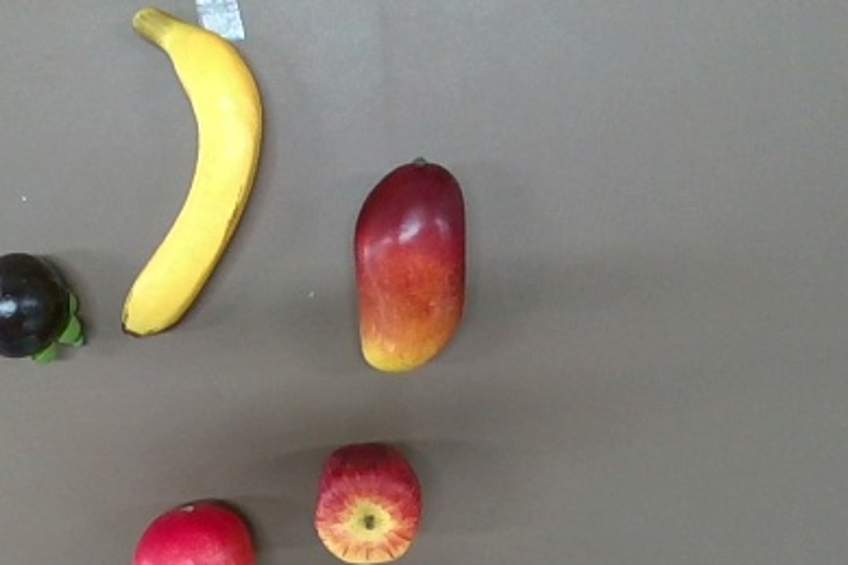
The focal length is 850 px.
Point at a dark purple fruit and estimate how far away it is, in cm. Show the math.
Location: (22, 308)
Opposite edges: (22, 254), (22, 356)
Apparent size = 356 - 254 = 102 px
Actual size ~ 6.0 cm
Distance = focal length * actual size / apparent size = 850 * 6.0 / 102 = 50.0 cm
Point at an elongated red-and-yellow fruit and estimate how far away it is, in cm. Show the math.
Location: (410, 227)
Opposite edges: (409, 162), (409, 367)
Apparent size = 367 - 162 = 205 px
Actual size ~ 11.5 cm
Distance = focal length * actual size / apparent size = 850 * 11.5 / 205 = 47.7 cm
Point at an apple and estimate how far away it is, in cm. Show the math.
Location: (371, 494)
Opposite edges: (367, 443), (367, 563)
Apparent size = 563 - 443 = 120 px
Actual size ~ 7.2 cm
Distance = focal length * actual size / apparent size = 850 * 7.2 / 120 = 51.0 cm
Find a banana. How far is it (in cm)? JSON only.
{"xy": [212, 70], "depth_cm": 46.8}
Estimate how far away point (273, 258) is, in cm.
52.2
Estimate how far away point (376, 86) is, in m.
0.492
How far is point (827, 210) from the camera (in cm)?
49.0
